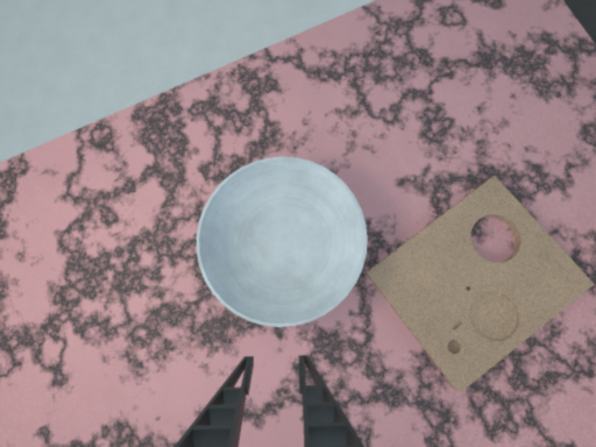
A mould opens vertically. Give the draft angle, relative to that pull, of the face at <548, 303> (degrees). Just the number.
90
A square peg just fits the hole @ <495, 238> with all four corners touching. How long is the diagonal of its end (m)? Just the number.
0.05
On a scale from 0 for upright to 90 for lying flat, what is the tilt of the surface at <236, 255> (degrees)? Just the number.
57
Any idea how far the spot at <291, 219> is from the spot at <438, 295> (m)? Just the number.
0.18
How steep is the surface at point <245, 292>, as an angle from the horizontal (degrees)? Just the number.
47
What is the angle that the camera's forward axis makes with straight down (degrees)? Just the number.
11
